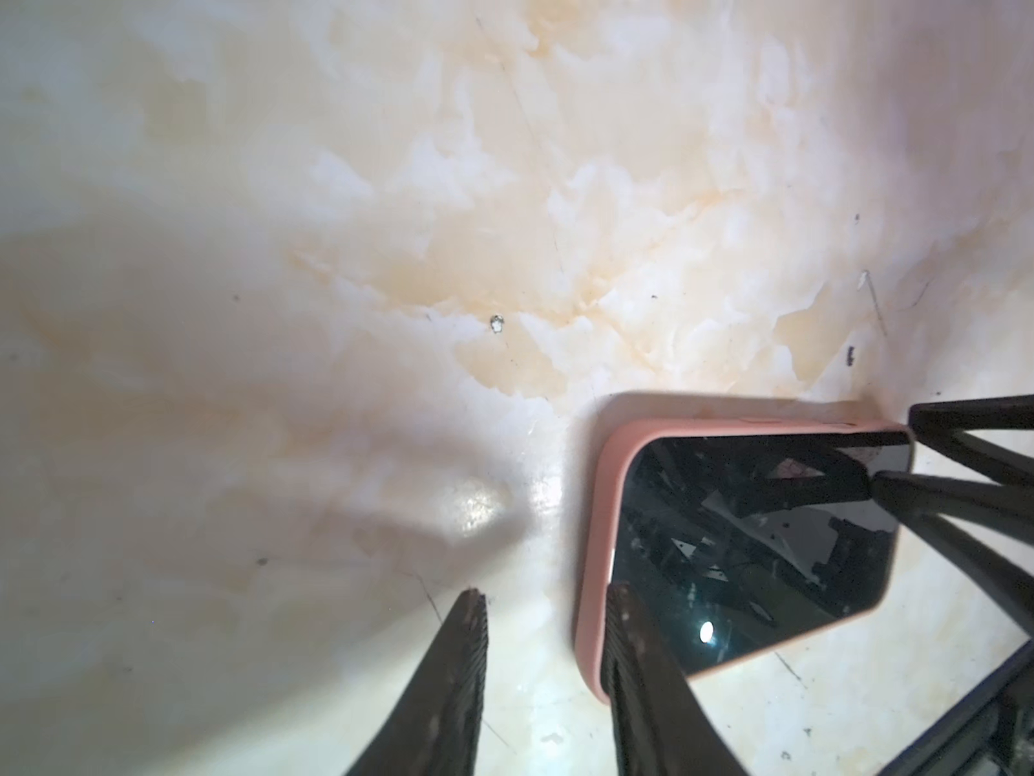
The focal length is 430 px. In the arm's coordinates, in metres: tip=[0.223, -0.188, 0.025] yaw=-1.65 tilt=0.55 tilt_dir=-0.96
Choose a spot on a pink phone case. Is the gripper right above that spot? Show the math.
Pink phone case: at (600, 537)
Going straight down, the gripper lands at: (508, 574)
Offset right in the picture ≈ 0.022 m
Offset up in the picture ≈ 0.008 m
Picture right, in the arm's axes = (cos(yaw), sin(yaw)) = (cos(-1.65), sin(-1.65)) = (-0.079, -0.997)
Picture up, in the arm's axes = (-sin(yaw), cos(yaw)) = (0.997, -0.079)
Move = offset right * picture right + offset up * picture up = 0.022 * (-0.079, -0.997) + 0.008 * (0.997, -0.079) = (0.006, -0.023) m
New position = tip + move = (0.223, -0.188) + (0.006, -0.023) = (0.229, -0.211) m
Length of the move = sqrt(0.006^2 + (-0.023)^2) = 0.024 m
Lined up (within 0.02 m)? 0.024 >= 0.02, so no
